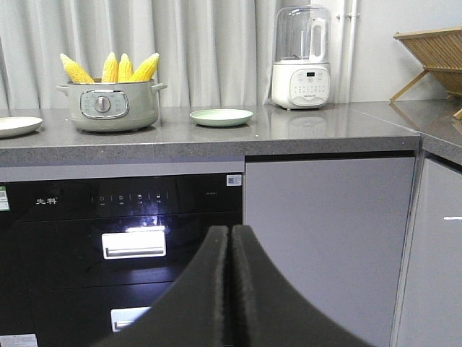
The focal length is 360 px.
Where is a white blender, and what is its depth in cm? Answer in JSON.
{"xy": [300, 61], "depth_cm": 127.6}
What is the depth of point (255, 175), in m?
0.92
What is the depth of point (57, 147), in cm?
84.7
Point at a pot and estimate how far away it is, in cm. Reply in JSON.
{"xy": [110, 107], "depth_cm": 91.2}
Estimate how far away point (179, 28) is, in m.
1.35
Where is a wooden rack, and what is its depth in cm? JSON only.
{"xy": [433, 61], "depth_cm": 132.6}
